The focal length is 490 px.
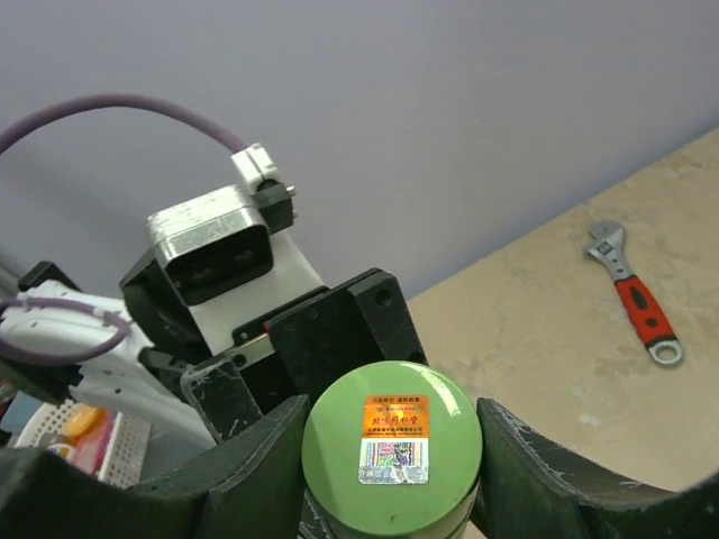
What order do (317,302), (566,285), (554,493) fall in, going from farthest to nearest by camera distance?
1. (566,285)
2. (317,302)
3. (554,493)

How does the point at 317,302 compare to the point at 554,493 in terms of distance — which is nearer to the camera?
the point at 554,493

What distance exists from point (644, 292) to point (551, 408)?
18.3cm

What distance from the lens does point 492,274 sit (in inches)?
28.81

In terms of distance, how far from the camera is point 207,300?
217mm

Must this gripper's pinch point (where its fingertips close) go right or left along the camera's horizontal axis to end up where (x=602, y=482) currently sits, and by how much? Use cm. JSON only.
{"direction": "right", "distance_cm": 2.8}

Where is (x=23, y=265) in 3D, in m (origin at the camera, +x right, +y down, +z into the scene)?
(-0.449, -0.005, 0.690)

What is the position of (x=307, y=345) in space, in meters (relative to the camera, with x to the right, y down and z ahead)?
(-0.023, 0.034, 0.222)

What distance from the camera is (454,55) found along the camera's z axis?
0.618m

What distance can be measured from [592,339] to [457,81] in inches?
14.71

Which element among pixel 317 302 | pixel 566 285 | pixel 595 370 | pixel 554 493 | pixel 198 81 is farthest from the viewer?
pixel 566 285

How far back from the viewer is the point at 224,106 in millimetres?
614

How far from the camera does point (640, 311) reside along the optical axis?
0.544 meters

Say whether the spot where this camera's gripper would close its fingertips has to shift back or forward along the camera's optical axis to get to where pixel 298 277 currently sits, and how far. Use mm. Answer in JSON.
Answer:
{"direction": "forward", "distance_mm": 87}

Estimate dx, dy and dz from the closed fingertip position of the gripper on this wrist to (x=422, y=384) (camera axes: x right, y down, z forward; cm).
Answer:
(0.7, -0.6, -1.2)

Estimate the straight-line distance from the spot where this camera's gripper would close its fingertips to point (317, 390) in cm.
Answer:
8.8

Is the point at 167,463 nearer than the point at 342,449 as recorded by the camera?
No

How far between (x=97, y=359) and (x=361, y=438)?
0.380m

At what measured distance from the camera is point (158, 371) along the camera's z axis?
362 mm

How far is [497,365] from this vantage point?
613 millimetres

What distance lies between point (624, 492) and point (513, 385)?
547mm

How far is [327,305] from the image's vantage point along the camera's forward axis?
0.732 feet

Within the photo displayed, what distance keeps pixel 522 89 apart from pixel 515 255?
0.791ft

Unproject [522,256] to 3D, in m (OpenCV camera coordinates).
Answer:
(0.250, -0.020, 0.725)

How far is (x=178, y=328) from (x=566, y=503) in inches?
10.13

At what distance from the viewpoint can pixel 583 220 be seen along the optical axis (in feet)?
2.342

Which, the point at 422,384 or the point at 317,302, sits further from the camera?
the point at 317,302
